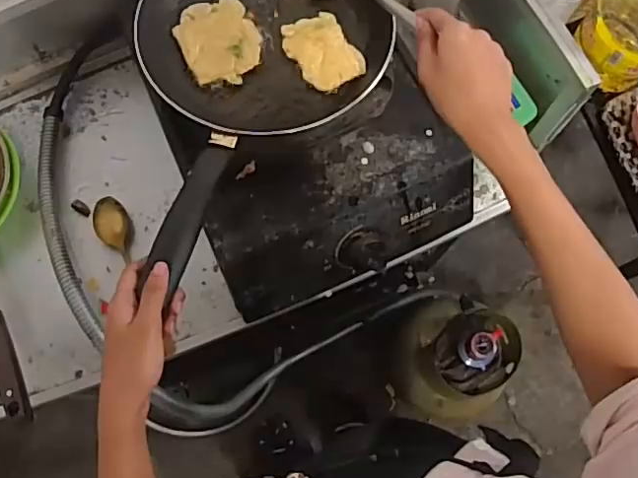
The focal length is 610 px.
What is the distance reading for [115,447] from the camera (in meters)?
0.380

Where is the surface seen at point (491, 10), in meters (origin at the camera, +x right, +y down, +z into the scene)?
(0.220, -0.278, 0.696)

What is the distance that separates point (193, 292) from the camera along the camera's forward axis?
2.178 feet

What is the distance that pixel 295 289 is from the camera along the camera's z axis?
2.022 ft

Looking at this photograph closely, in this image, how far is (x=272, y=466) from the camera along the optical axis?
4.222 ft

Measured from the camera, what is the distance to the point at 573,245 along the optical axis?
38.5cm

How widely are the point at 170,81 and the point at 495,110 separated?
310 mm

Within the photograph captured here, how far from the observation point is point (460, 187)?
61.5cm

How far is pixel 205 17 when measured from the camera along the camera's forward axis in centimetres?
58.8

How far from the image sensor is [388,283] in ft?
3.938

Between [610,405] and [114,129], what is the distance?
2.047ft

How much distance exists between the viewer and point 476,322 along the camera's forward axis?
3.671 ft

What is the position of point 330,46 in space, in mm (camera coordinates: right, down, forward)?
(14, -189, 579)

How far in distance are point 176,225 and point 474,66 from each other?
0.256 meters

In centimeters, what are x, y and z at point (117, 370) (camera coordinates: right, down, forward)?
(-13.6, 9.3, 39.4)

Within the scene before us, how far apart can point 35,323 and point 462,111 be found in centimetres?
52.0

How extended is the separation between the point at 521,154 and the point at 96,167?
1.663 feet
